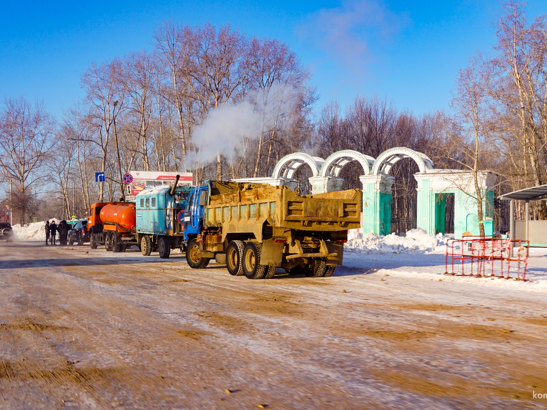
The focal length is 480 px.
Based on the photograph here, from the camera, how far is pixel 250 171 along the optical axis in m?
43.6

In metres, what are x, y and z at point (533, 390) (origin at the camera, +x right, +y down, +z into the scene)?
(2.27, 1.62, 4.38)

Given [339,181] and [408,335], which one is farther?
[339,181]

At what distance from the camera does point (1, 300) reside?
343 inches

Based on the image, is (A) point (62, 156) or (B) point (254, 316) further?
(A) point (62, 156)

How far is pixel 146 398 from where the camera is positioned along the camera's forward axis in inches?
155

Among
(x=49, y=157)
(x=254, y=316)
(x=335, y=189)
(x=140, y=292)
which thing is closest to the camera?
(x=254, y=316)

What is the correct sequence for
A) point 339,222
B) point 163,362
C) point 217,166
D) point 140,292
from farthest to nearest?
point 217,166 > point 339,222 > point 140,292 > point 163,362

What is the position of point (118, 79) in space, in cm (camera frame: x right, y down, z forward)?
(-1383, -1122, 4197)

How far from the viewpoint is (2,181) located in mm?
53010

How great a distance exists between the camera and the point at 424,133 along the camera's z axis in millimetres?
59818

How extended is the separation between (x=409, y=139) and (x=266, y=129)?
25.1m

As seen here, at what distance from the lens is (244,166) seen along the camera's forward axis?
4246cm

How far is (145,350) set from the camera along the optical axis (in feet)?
17.8

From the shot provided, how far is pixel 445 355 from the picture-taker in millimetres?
5470

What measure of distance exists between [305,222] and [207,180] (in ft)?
14.6

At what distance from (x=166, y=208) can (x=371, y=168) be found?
1475 centimetres

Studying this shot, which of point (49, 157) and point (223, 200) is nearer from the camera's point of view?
point (223, 200)

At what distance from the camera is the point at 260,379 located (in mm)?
4527

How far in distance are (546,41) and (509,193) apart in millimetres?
12266

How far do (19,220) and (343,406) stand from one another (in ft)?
204

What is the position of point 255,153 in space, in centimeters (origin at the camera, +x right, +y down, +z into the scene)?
(-160, -454, 4262)

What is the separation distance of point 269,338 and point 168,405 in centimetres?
244
